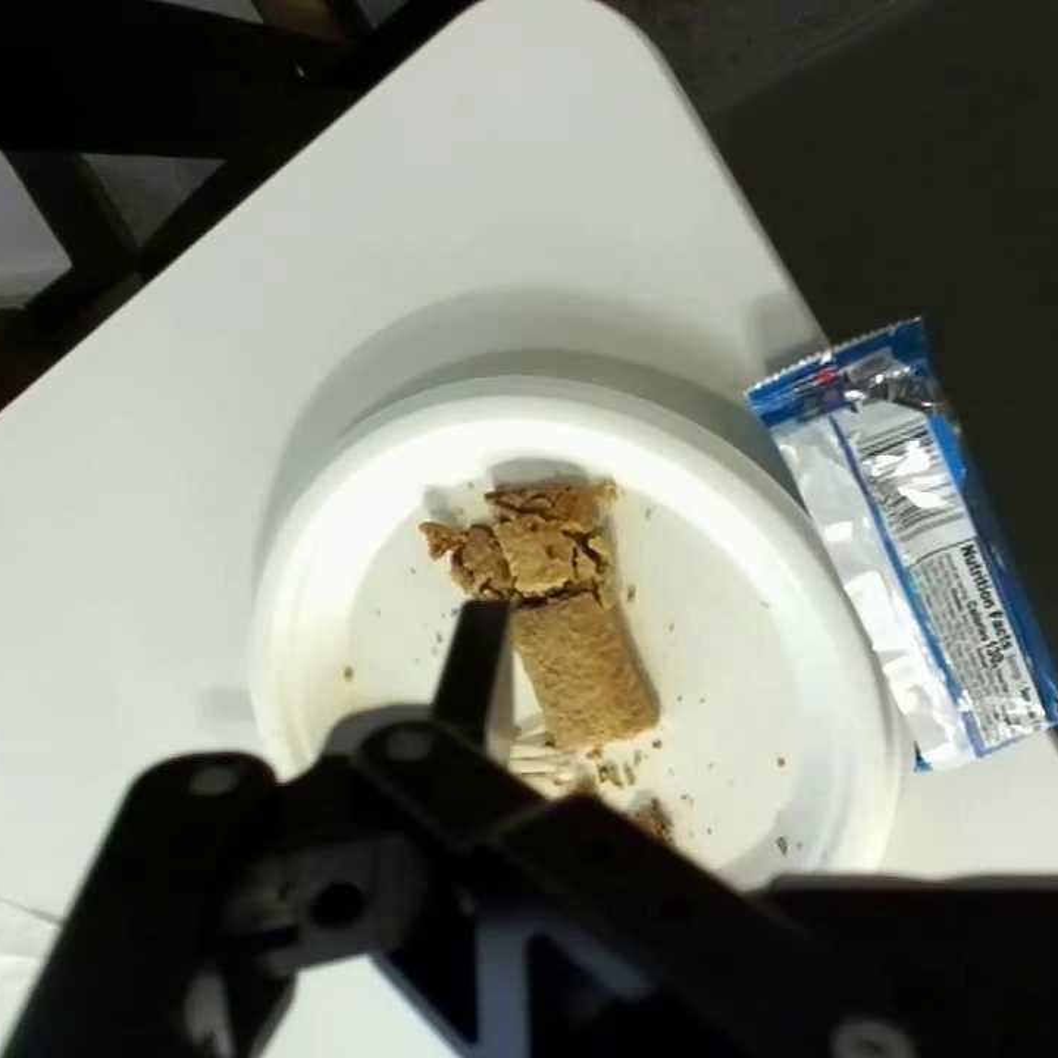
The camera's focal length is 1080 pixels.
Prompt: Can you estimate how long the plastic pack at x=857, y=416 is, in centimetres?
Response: 12.0

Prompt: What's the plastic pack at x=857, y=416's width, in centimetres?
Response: 4.1

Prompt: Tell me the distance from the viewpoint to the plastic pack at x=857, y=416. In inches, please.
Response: 10.1

